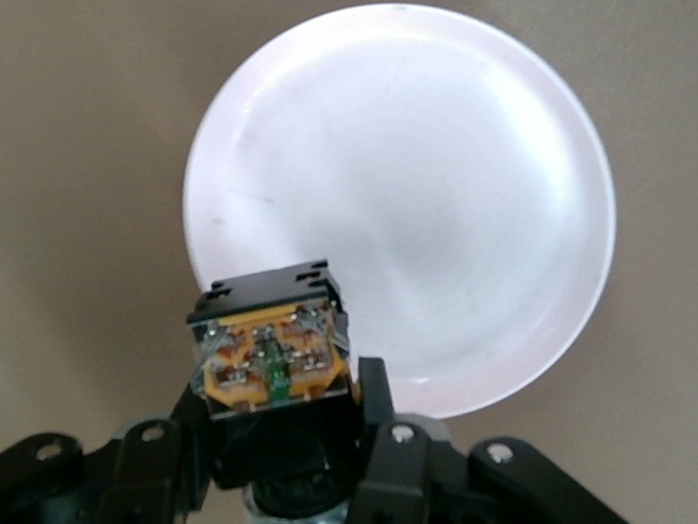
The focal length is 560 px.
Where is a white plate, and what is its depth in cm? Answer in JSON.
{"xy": [394, 142], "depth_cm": 24.4}
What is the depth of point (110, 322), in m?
0.304
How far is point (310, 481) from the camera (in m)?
0.130
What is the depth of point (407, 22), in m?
0.227
